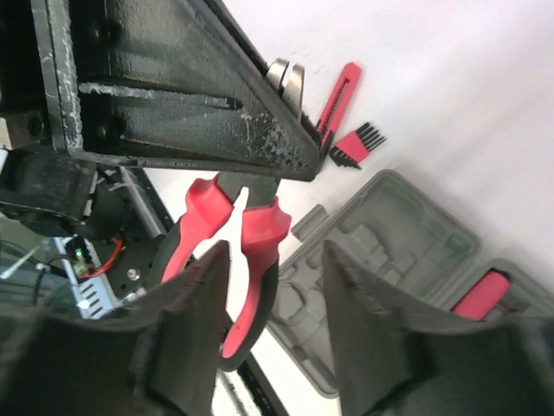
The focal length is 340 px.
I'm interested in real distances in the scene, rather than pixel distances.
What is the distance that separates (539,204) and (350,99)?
22.7cm

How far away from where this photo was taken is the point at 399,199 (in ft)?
1.16

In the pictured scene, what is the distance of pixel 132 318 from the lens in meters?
0.07

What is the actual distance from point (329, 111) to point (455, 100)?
14.3 cm

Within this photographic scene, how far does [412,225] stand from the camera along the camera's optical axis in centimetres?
34.1

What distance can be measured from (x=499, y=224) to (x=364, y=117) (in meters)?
0.18

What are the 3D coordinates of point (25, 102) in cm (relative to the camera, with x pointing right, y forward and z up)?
(-7.9, 10.4, 3.3)

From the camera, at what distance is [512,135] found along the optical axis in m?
0.35

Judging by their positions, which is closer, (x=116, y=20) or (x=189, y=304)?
(x=189, y=304)

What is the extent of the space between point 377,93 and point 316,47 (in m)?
0.12

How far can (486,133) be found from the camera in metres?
0.36

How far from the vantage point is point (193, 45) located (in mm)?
106

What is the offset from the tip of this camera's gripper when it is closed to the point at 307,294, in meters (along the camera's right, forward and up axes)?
(0.030, 0.187, -0.069)

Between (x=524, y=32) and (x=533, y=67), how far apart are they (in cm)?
5.1

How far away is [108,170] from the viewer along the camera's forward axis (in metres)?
0.44

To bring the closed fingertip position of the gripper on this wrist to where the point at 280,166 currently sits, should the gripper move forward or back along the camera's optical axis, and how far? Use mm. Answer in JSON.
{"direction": "back", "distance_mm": 28}

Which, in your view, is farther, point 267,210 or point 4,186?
point 4,186

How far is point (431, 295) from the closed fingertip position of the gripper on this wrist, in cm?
21.6

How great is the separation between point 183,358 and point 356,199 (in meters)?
0.30

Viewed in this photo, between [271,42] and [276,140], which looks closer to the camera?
[276,140]

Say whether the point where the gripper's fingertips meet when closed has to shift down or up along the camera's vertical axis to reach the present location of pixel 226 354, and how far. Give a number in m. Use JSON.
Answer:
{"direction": "down", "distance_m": 0.060}

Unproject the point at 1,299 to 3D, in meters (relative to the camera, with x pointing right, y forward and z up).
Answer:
(-0.702, 0.844, -0.231)

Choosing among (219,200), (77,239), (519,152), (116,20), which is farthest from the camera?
(77,239)

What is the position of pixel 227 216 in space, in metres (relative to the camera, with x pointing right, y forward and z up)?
(-0.022, 0.144, -0.004)

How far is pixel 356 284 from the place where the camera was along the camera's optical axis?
0.309 ft

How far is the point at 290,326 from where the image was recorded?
1.090ft

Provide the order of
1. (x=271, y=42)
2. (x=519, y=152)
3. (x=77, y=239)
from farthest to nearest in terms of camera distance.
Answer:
(x=271, y=42) → (x=77, y=239) → (x=519, y=152)
